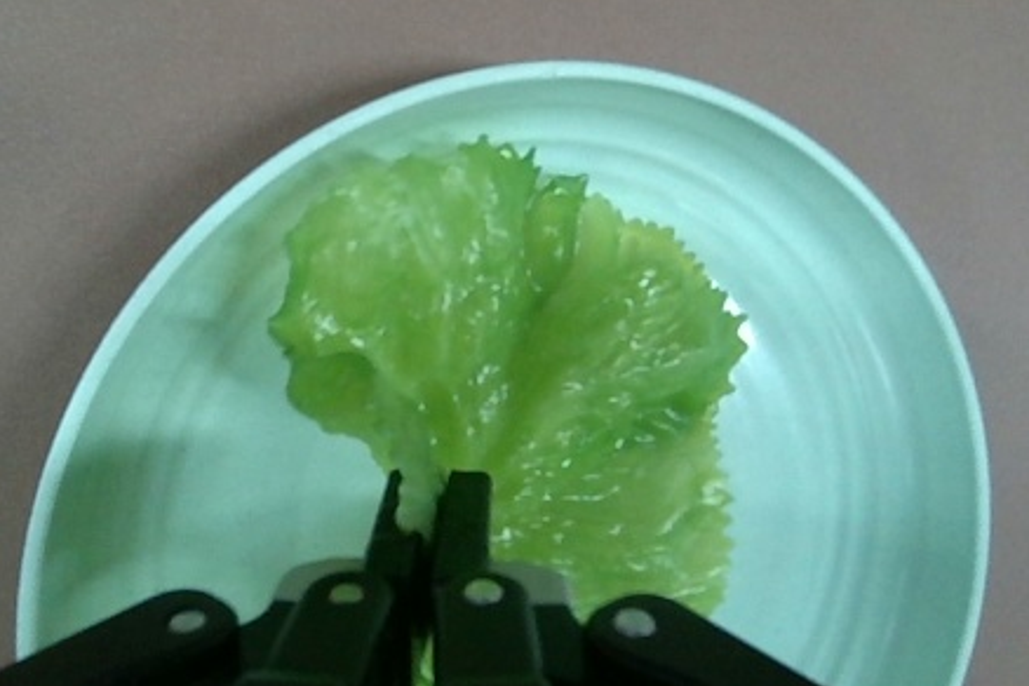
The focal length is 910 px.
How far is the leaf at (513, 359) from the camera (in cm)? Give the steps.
Real size ≈ 8.6 cm
Edge pixels: (286, 250), (720, 459)
Size in pixels = sqrt((720 - 286)^2 + (459 - 250)^2) = 482 px
Depth = focal length * real size / size in pixels = 910 * 8.6 / 482 = 16.2 cm
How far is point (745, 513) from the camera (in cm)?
20.5
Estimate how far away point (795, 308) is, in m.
0.20
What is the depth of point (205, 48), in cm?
17.7
